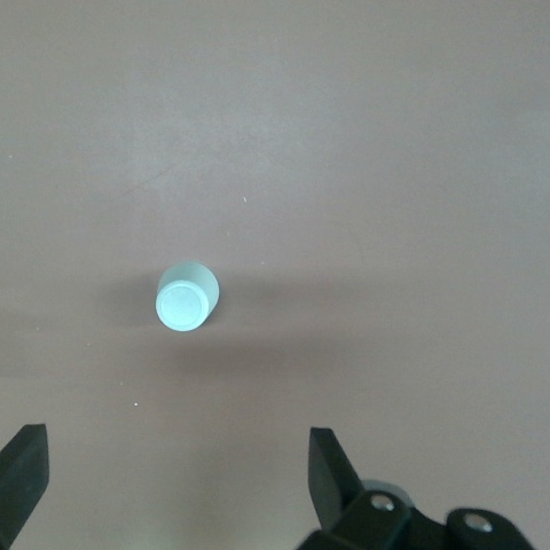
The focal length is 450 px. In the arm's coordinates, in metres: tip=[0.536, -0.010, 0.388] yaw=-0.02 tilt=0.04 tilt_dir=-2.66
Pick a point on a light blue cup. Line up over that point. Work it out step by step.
Light blue cup: at (188, 295)
Going straight down, the gripper lands at: (211, 287)
Offset right in the image ≈ -0.023 m
Offset up in the image ≈ 0.000 m
Image right, in the arm's axes = (cos(yaw), sin(yaw)) = (cos(-0.02), sin(-0.02)) = (1.000, -0.020)
Image up, in the arm's axes = (-sin(yaw), cos(yaw)) = (0.020, 1.000)
Move = offset right · image right + offset up · image up = -0.023 · (1.000, -0.020) + 0.000 · (0.020, 1.000) = (-0.023, 0.000) m
Target = tip + move = (0.536, -0.010) + (-0.023, 0.000) = (0.513, -0.010) m
Distance to move = √((-0.023)² + 0.000²) = 0.023 m
Already lined up (within 0.02 m)? 0.023 ≥ 0.02, so no
